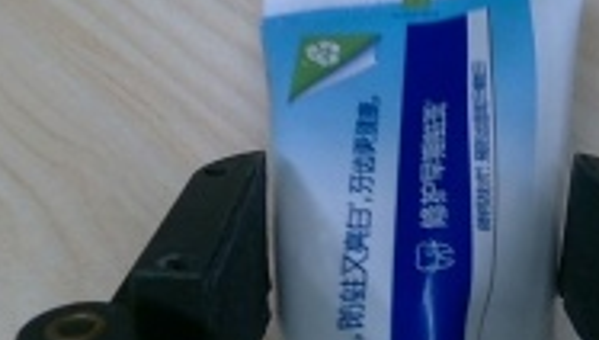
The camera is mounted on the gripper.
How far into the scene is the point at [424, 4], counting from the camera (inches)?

I'd say 3.9 inches.

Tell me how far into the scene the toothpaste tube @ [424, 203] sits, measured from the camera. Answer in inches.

Estimated at 3.5 inches.

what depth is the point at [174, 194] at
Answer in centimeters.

I'd estimate 13.2 centimeters.

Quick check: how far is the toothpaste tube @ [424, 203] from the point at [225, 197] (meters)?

Close to 0.025 meters.

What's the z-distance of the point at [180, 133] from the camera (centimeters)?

About 13.6 centimeters.

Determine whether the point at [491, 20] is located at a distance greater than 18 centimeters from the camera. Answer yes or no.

no

